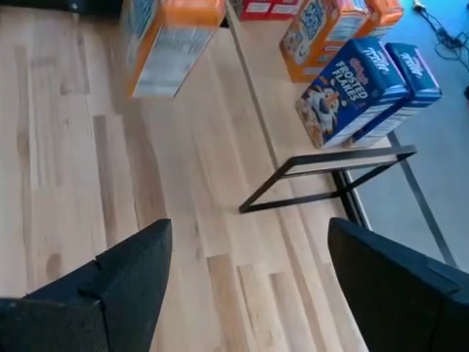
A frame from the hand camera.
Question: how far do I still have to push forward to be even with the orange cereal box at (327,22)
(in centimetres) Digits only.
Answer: 31.5

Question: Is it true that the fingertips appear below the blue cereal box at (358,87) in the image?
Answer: Yes.

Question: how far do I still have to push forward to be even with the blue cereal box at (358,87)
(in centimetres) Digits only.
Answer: 25.4

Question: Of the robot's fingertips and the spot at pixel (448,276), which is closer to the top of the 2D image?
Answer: The robot's fingertips.

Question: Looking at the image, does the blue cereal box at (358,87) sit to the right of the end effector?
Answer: Yes.

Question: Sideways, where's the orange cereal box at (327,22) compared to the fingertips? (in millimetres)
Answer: 110 to the right

